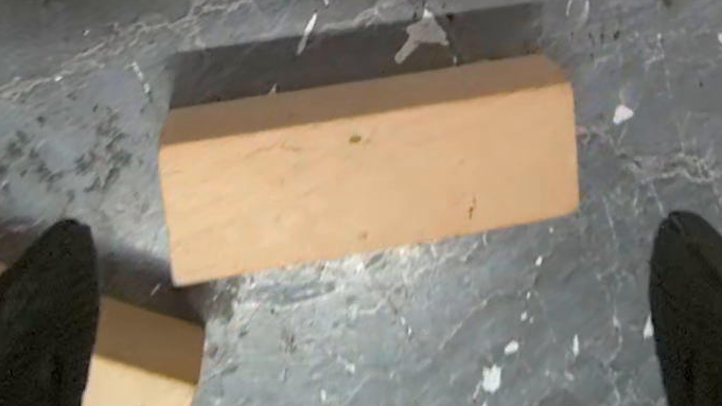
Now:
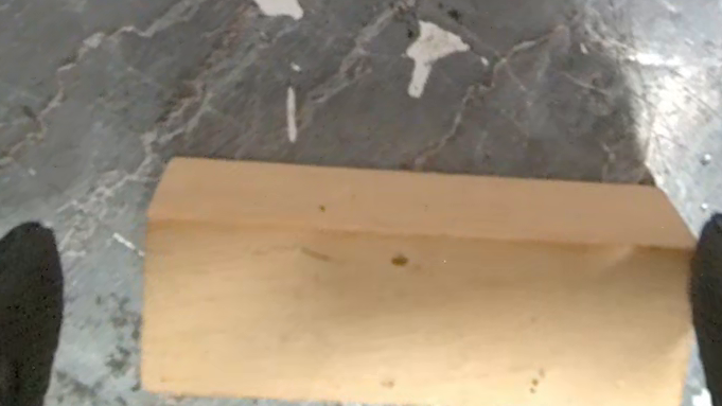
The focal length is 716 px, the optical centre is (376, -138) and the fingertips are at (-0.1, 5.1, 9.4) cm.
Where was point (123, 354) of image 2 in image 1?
[91, 158]
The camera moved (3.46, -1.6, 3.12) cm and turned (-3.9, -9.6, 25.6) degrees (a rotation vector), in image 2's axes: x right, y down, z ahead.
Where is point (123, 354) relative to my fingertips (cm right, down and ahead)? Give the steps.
Match in image 1: (91, 158)
Lens distortion: small
Corrected for the turn = (91, 158) rotated by (3.9, 9.6, -25.6) degrees = (358, 157)
Shift in x = 358 - 123 = 235 px
Pixels from centre = 358 - 376 = -18 px
Depth = (focal length * move right - pixels from centre * move ahead) / shift = (716 * 3.46 - (-18) * 3.12) / 235 = (2477.36 - (-56.16)) / 235 = 2533.52 / 235 = 10.8 cm
Right of the camera ≈ -3.8 cm
Down from the camera ≈ 7.0 cm
From the fingertips = (right, down, depth) - fingertips = (-3.8, 7.0, 10.8) - (-0.1, 5.1, 9.4) = (-3.7, 1.9, 1.4) cm
Between the fingers? no
